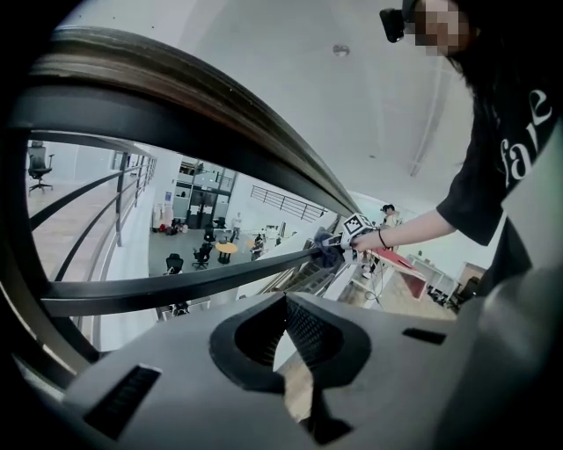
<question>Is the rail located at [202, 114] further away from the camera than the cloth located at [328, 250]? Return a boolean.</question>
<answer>false</answer>
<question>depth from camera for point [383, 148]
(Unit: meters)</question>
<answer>around 3.329 m</answer>
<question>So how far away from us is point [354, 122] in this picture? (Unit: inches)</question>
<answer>around 113.5 in</answer>
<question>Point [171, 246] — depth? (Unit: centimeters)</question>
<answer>around 514.7 cm</answer>
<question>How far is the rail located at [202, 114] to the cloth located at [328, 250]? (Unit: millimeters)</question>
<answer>around 510 mm</answer>
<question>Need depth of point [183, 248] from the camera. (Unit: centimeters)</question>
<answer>around 543.1 cm</answer>
